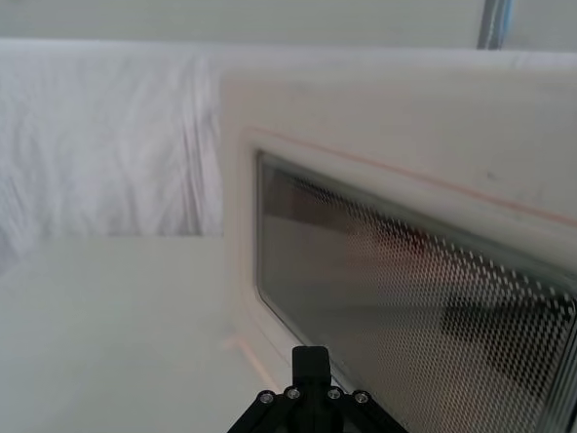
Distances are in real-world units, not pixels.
The distance separating the spot at pixel 555,62 and the spot at pixel 443,191 is roughly 27.7 inches.
The distance separating the spot at pixel 186,294 and the spot at pixel 237,203 is roughly 7.8 inches.
The distance separating the spot at pixel 154,87 and the spot at pixel 47,355 is roughly 17.3 inches.
The range from the camera to the spot at pixel 186,294 is 18.8 inches.
The spot at pixel 47,355 is at a depth of 14.5 inches.
The distance from the camera to the spot at pixel 555,62 is 26.2 inches.
The estimated depth of the spot at pixel 38,412 from the camera is 12.1 inches.
